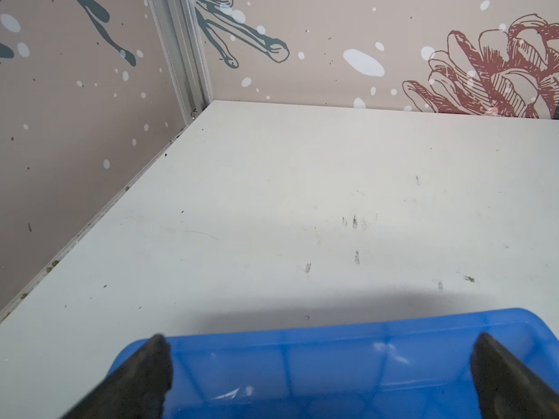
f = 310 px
- Find how much the bin at pixel [355, 368] is above or below the end effector axis, per the wrist camera. [cm]
- down 6.2 cm
- would 2 cm of forward travel leave the gripper short of the bin at pixel [355, 368]
Answer yes or no.
- yes
- To center the gripper on the bin at pixel [355, 368], go left or right?
- right
